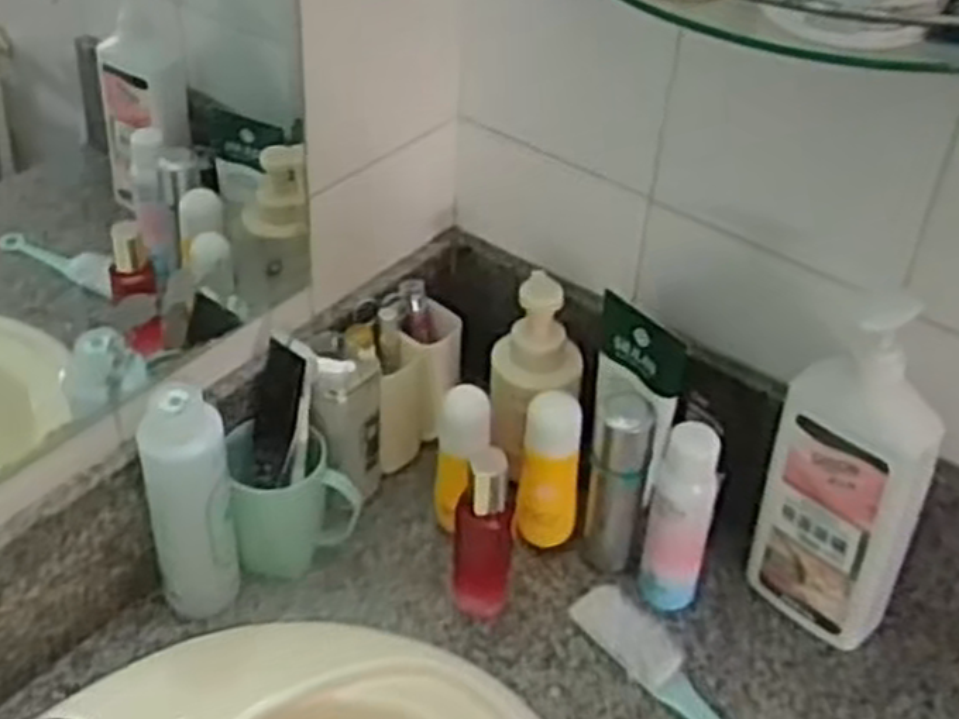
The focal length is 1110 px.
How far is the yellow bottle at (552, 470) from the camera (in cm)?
91.3
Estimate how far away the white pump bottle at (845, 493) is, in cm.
81.7
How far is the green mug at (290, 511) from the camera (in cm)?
91.4
